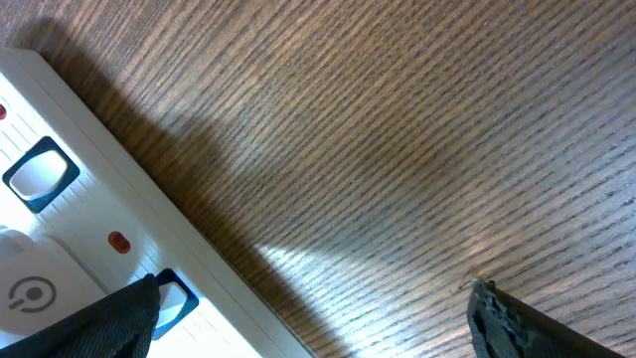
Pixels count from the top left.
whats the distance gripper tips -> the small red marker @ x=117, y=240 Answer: 0.062 m
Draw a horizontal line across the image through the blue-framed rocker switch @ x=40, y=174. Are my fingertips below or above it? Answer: below
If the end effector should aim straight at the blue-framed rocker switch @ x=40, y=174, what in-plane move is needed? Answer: left 0.082 m; up 0.032 m
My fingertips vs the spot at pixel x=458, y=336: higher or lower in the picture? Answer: higher
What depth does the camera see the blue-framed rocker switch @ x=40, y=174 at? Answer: 0.095 m
